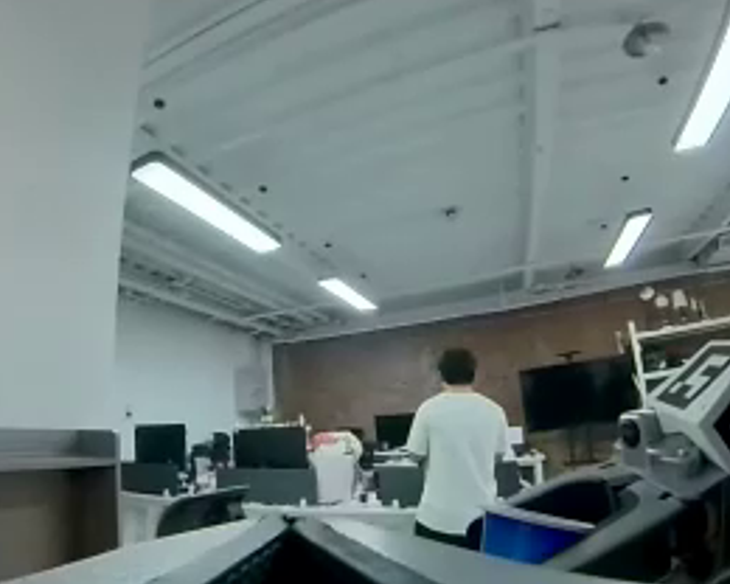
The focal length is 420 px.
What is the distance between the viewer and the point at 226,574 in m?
0.069

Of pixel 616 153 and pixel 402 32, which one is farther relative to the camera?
pixel 616 153

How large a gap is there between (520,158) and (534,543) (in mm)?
3015

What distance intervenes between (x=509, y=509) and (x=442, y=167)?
2849mm

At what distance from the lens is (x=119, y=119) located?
99.6 centimetres

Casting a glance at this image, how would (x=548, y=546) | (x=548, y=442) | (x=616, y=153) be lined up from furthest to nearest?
(x=548, y=442)
(x=616, y=153)
(x=548, y=546)

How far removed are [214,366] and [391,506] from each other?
2.641 m

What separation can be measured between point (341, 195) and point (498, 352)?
279.1 centimetres

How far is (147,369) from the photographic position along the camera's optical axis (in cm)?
352.3

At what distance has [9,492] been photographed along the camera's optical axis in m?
0.537

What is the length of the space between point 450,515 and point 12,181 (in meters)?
2.182

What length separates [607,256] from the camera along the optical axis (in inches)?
154.55

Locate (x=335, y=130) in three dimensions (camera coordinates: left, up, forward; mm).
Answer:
(153, 944, 2397)

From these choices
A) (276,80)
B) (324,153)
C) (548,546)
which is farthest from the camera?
(324,153)

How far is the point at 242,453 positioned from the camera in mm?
2811

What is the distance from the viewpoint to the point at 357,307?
15.278 ft

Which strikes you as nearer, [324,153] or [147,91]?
[147,91]

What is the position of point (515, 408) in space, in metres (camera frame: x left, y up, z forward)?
(-1.691, -1.271, 4.607)

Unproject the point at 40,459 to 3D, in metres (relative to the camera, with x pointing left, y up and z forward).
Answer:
(0.537, -0.285, 0.551)

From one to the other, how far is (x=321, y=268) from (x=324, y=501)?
2.235 m

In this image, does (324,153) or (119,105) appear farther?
(324,153)

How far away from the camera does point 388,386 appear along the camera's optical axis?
188.95 inches

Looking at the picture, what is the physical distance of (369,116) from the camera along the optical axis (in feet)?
7.602
